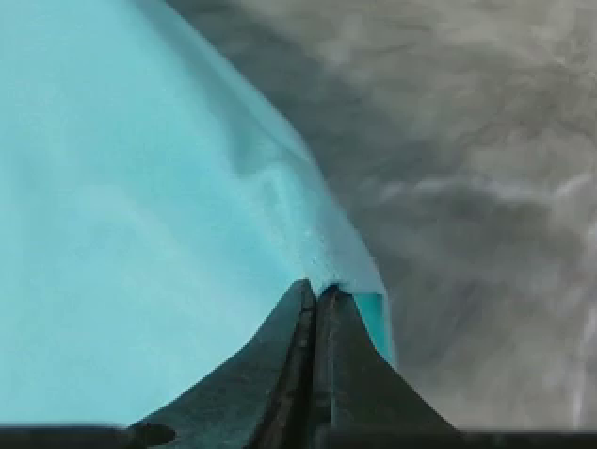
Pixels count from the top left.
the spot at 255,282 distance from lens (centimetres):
23
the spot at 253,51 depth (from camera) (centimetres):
23
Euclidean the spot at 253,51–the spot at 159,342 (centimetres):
10
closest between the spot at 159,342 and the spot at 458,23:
spot at 458,23
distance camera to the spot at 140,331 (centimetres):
25
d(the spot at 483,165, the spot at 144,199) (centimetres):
10
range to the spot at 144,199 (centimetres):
23
